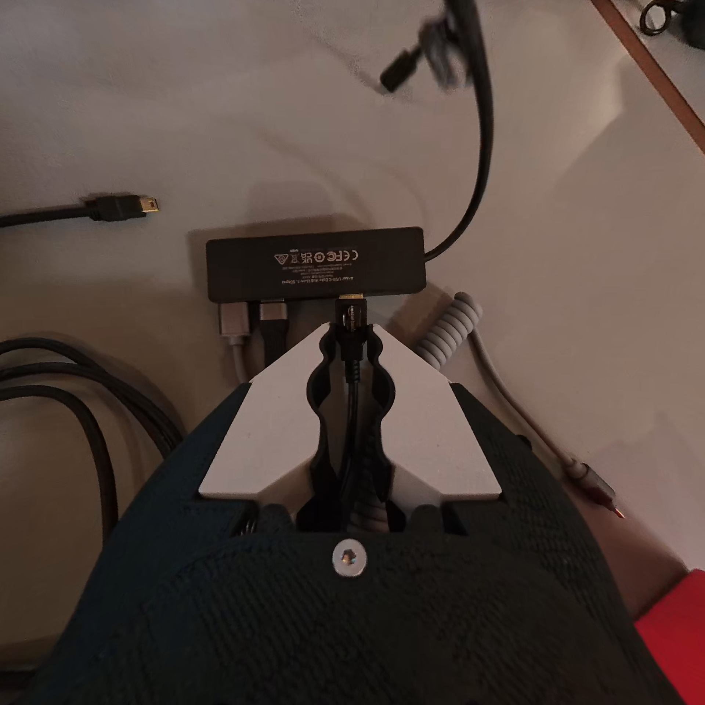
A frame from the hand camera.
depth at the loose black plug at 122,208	15cm
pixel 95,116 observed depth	17cm
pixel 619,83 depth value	23cm
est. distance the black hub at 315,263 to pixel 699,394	25cm
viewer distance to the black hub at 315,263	15cm
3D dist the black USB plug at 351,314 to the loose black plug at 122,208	13cm
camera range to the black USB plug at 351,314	15cm
